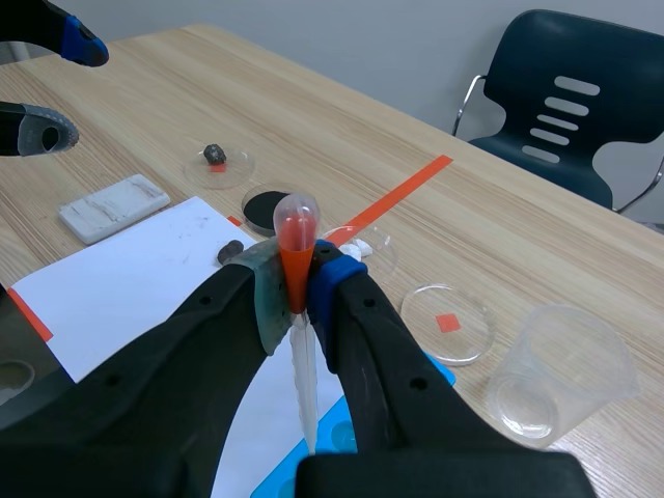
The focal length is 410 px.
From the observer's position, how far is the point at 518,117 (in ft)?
3.878

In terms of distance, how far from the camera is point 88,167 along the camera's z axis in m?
0.519

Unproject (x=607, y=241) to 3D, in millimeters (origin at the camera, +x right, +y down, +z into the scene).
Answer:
(350, -7, 522)

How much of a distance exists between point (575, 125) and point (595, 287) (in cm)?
85.4

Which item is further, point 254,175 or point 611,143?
point 611,143

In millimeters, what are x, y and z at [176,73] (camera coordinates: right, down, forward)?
(-291, -313, 726)

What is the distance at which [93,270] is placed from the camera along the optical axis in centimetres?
40.5

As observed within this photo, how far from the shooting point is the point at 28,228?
43.5cm

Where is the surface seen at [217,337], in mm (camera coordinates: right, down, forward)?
(-25, 19, 83)

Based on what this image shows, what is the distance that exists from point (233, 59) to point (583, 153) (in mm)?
993

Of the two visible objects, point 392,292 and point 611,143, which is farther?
point 611,143

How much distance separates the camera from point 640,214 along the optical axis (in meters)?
1.356

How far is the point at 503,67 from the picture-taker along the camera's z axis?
1.084 metres

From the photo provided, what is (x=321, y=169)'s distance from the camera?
0.565 meters

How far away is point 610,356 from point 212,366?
31.7cm

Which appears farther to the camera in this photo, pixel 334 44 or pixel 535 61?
pixel 334 44

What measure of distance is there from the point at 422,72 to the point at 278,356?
111.4cm

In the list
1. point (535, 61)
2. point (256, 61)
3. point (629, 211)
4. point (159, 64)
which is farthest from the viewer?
point (629, 211)

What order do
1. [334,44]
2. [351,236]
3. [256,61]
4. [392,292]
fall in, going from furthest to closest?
[334,44] > [256,61] > [351,236] > [392,292]

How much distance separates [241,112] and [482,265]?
441mm

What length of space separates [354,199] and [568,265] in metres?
0.271

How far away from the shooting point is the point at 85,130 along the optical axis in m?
0.576

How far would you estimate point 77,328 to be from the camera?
0.359 metres
